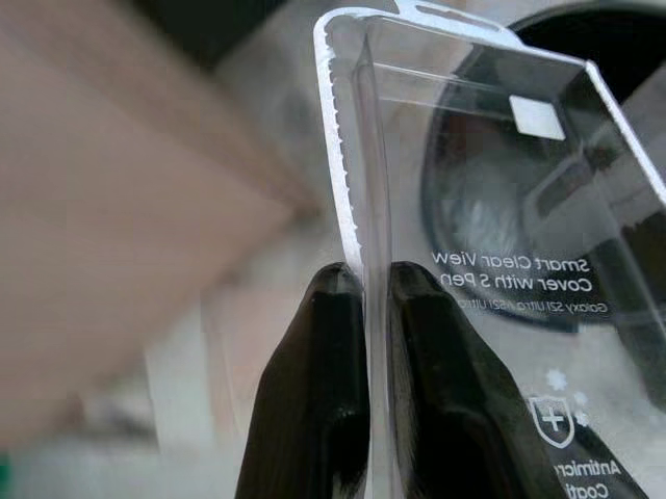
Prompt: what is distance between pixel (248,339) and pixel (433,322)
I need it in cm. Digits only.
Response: 70.6

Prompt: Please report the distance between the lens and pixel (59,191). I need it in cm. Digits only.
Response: 26.6

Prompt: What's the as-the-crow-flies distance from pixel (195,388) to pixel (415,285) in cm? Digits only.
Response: 76.9

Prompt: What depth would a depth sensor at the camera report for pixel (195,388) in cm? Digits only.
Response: 75.7

